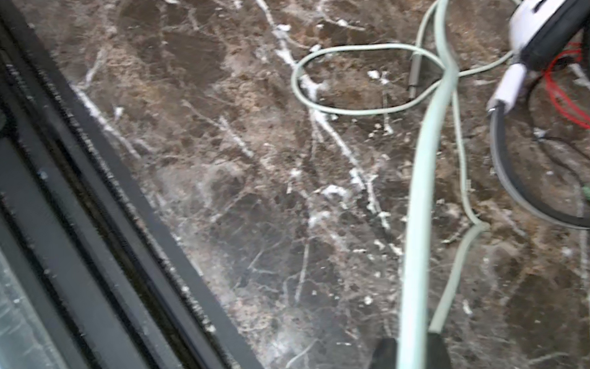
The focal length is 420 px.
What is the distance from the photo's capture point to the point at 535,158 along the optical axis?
1.173ft

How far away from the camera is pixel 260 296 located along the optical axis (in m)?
0.37

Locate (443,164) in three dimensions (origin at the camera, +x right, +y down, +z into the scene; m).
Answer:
(0.137, -0.016, 0.370)

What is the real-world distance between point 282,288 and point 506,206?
0.20 meters

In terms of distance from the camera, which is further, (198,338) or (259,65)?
(259,65)

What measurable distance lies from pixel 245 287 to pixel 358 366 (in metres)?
0.11

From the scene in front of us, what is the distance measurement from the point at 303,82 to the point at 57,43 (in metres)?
0.23

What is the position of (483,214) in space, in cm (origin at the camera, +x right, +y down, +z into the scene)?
(16.9, 2.7, 35.4)

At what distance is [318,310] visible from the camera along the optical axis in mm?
358

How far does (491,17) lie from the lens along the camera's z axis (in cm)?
39.7

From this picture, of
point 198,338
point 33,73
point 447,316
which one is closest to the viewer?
point 447,316

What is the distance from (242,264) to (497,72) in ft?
0.96

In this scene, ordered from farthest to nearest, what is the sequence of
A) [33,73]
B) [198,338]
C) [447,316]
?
[33,73] > [198,338] > [447,316]

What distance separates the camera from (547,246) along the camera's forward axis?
339 mm

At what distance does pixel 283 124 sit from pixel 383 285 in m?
0.16

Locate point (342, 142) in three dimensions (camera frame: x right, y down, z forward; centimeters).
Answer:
(4.5, -3.7, 38.6)

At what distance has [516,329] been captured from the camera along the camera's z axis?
13.00 inches

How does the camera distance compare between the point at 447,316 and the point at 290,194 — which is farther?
the point at 290,194

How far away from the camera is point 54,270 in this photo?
1.292 ft

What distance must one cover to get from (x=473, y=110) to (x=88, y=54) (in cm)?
36.5

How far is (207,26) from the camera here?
1.417ft

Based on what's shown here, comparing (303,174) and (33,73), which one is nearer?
(303,174)

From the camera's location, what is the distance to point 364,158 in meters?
0.38
